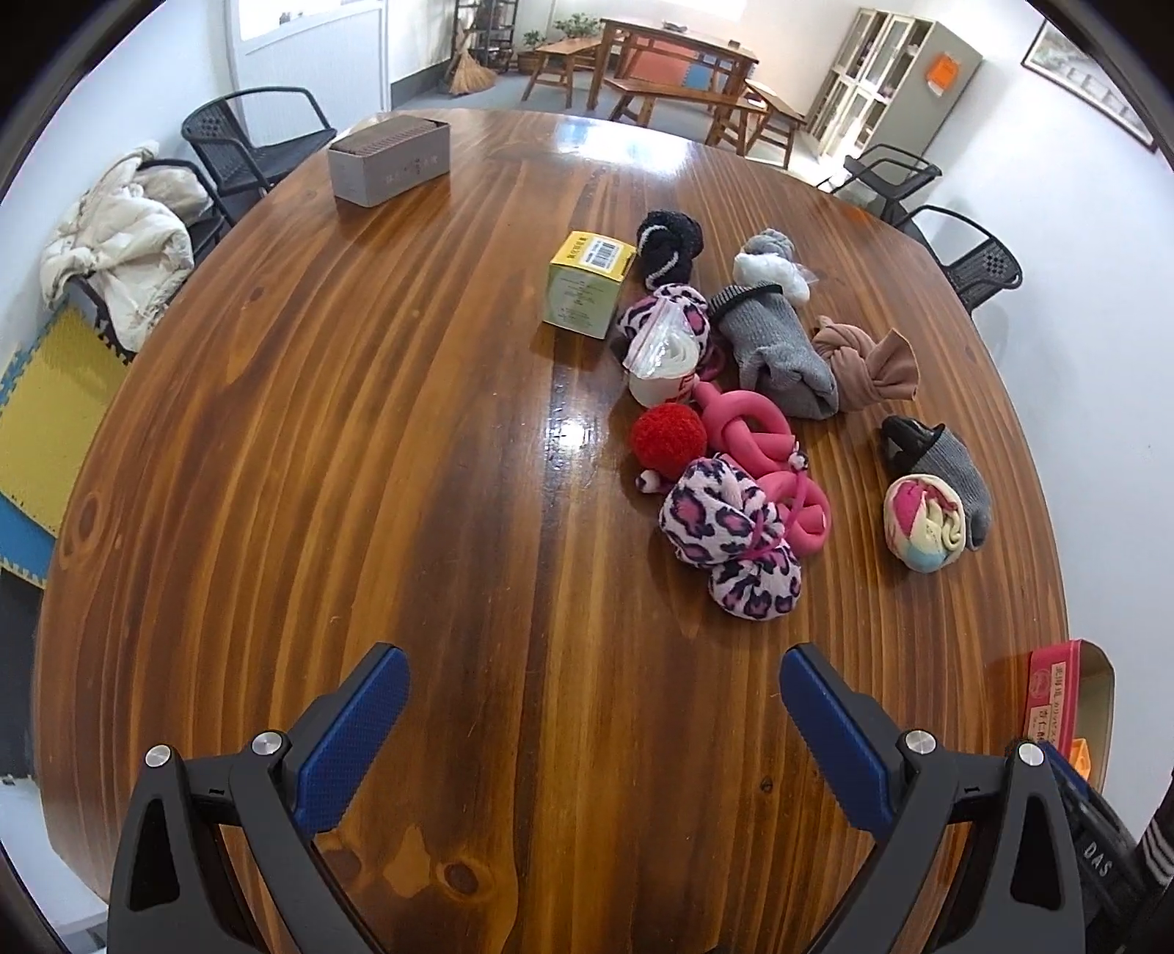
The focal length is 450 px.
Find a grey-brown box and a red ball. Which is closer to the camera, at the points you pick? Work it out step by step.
Grey-brown box: at (397, 153), depth ≈ 28.5 cm
Red ball: at (666, 439), depth ≈ 22.1 cm
Comparison: 22.1 < 28.5
Answer: red ball
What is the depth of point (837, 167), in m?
2.24
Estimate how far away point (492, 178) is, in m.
0.36
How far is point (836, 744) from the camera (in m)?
0.08
